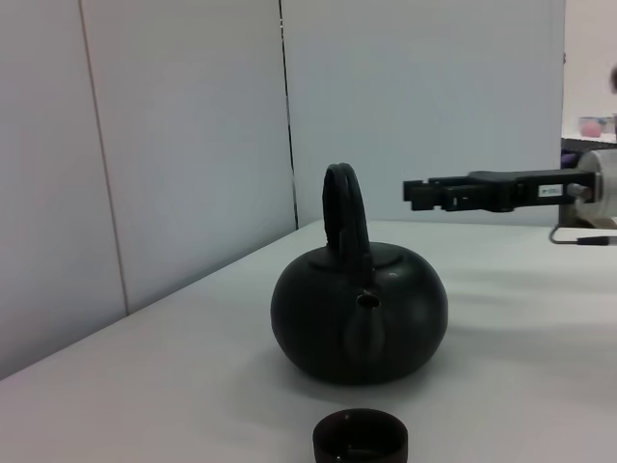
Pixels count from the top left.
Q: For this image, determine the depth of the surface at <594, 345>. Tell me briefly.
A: 18 inches or so.
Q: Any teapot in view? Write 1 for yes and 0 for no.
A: 1
